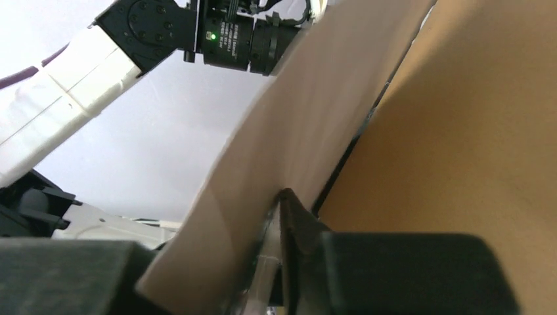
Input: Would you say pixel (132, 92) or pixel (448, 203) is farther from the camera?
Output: Pixel (132, 92) is more distant.
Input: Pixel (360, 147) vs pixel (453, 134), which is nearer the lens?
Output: pixel (453, 134)
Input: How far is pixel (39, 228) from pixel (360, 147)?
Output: Around 37.5 cm, point to point.
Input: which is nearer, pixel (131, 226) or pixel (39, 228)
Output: Pixel (39, 228) is nearer.
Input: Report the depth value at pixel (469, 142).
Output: Roughly 24.9 cm.
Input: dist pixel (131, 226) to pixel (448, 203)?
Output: Somewhere around 35.4 cm.
